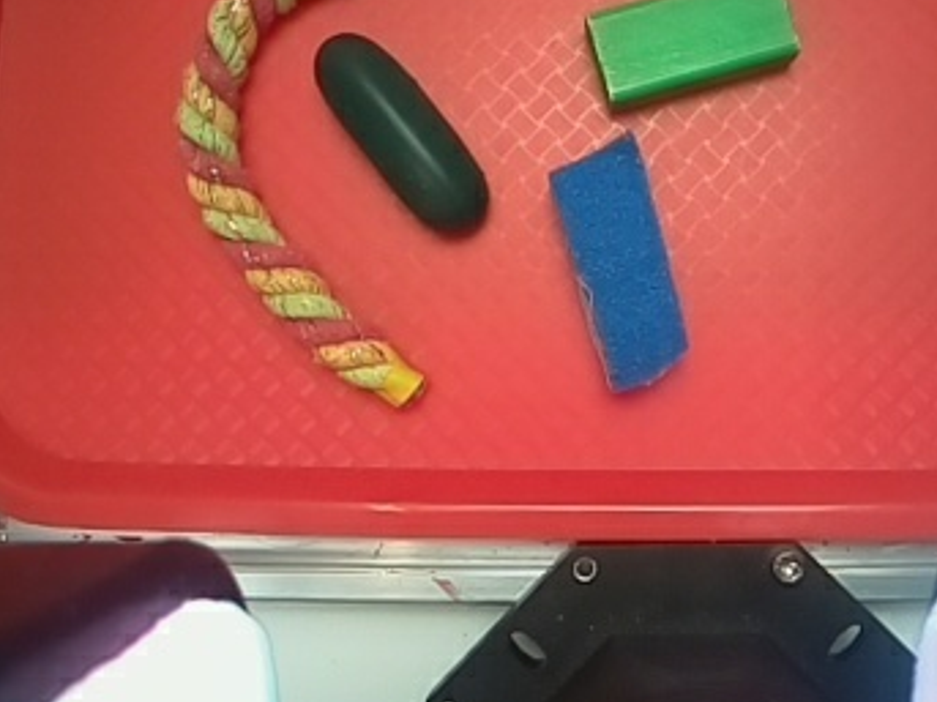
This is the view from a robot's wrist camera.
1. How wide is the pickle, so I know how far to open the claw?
25mm
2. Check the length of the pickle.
73mm
